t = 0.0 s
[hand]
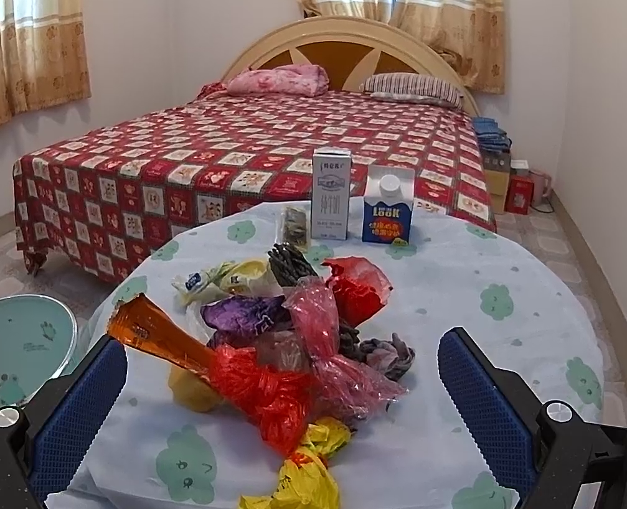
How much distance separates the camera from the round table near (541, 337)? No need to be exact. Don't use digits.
Three hundred sixty-seven millimetres.
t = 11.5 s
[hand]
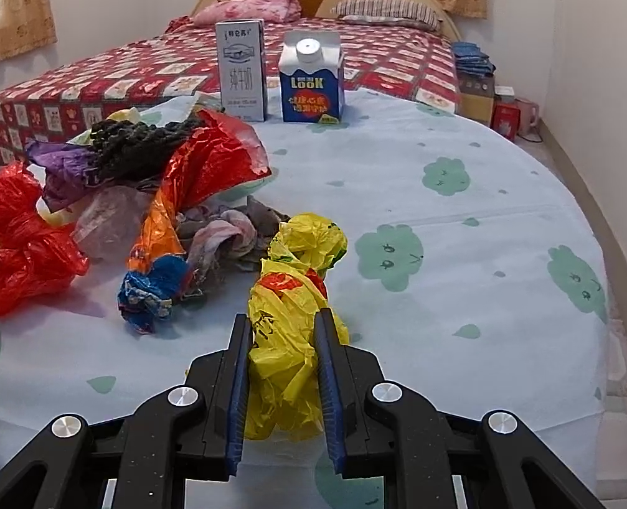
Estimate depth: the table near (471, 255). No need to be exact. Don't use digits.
Two hundred thirty-six millimetres.
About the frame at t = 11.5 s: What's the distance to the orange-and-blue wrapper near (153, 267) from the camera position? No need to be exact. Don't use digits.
One hundred ninety millimetres.
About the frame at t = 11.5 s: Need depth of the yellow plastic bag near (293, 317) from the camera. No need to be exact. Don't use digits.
One hundred twenty-one millimetres.
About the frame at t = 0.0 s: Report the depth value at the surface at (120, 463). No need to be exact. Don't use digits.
Two hundred thirty-six millimetres.
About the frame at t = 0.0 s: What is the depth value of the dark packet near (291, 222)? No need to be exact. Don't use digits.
Five hundred eighty-five millimetres.
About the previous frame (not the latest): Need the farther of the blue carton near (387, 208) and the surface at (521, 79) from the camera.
The surface at (521, 79).
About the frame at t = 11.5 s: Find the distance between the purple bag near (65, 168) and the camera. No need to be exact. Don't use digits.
Two hundred nineteen millimetres.
